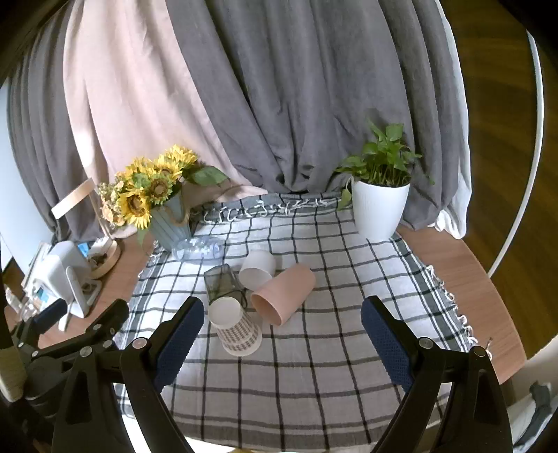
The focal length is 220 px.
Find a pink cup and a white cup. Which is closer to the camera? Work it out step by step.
Pink cup: at (278, 299), depth: about 32.7 cm
White cup: at (258, 266), depth: about 39.1 cm
Compare the depths: 32.7 < 39.1
Answer: pink cup
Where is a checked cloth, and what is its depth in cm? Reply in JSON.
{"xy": [316, 387], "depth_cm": 26.1}
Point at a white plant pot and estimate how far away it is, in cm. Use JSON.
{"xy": [378, 206], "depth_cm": 42.6}
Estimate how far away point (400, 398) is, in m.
0.215
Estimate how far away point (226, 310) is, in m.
0.292
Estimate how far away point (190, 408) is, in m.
0.240
